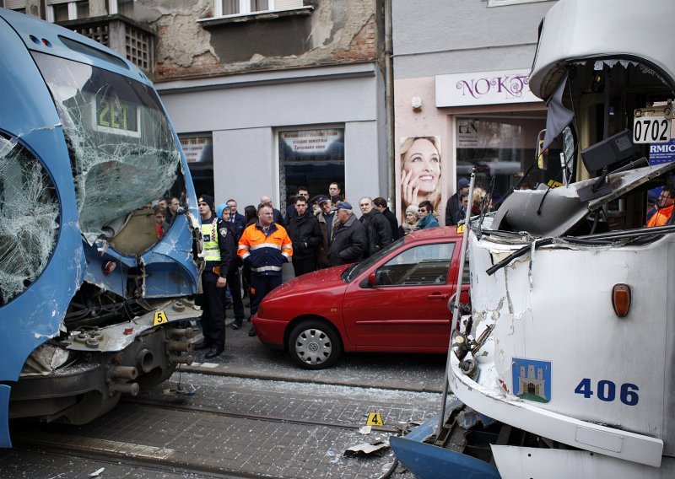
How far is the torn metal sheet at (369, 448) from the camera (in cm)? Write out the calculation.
Opposite edges: (343, 451), (389, 447)
Actual size ~ 36.2 cm
Apparent size = sqrt((389 - 343)**2 + (451 - 447)**2) = 46 px
Focal length ~ 610 px
Distance from the camera = focal length * actual size / apparent size = 610 * 36.2 / 46 = 480.0 cm
